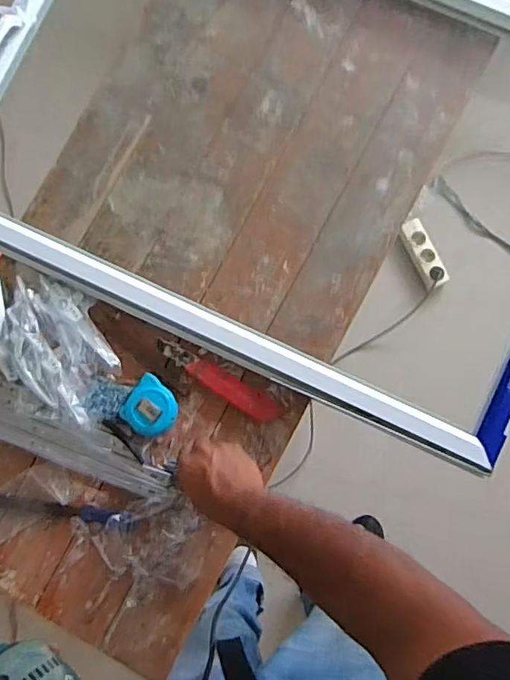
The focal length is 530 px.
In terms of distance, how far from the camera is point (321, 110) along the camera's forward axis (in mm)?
767

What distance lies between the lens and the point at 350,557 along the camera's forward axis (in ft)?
1.340

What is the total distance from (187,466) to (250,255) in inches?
11.89

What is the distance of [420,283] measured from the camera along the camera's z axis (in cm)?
137.6

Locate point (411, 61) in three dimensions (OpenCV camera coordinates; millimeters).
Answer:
(214, -384, 791)

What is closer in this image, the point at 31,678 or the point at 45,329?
the point at 31,678

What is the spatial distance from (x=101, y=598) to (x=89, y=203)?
1.741 feet

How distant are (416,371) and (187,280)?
33.74 inches

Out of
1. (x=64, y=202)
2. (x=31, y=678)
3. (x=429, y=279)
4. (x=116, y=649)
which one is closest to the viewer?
(x=31, y=678)

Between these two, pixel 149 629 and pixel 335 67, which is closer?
pixel 149 629

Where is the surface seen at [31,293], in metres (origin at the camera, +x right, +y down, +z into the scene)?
(-0.296, -0.061, 0.678)

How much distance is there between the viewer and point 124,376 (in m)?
0.710

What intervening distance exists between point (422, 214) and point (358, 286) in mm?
814

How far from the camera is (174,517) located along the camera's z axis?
2.107ft

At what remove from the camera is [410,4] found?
80.3cm

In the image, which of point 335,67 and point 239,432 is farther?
point 335,67

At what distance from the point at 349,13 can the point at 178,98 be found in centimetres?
26.5

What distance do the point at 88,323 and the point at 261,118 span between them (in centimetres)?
37.5

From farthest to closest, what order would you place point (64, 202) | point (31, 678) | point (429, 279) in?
point (429, 279) → point (64, 202) → point (31, 678)

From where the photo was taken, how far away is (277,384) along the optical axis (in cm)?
71.0

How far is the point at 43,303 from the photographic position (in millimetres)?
673

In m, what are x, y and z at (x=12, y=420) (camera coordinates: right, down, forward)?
(-0.325, 0.108, 0.672)

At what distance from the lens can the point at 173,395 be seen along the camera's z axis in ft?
2.229
